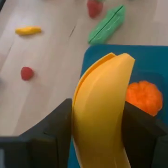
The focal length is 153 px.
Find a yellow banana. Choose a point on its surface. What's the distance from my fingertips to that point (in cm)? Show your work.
Where the fingertips would meet: pixel (91, 109), depth ≈ 10.9 cm
Yellow banana: pixel (101, 102), depth ≈ 7.9 cm
Ahead = object depth − fingertip depth = 7.9 − 10.9 = -3.0 cm
Right of the fingertips ≈ 0.2 cm
Down from the fingertips ≈ -0.9 cm
Distance = √(ahead² + right² + down²) = √((-3.0)² + 0.2² + (-0.9)²) = 3.1 cm
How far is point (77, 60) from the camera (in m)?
0.295
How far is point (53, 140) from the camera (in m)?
0.054
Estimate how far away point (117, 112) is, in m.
0.080
